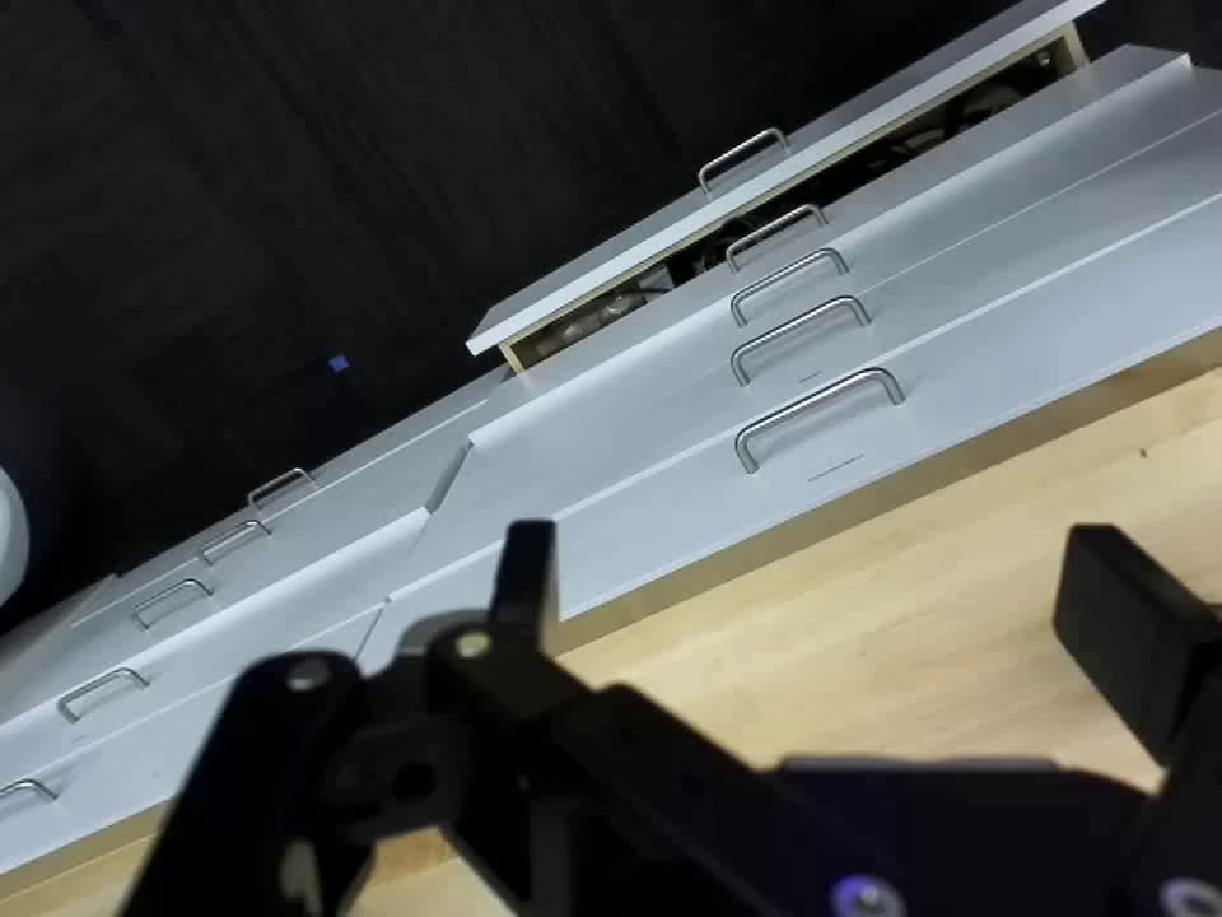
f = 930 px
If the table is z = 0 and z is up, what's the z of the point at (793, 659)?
0 millimetres
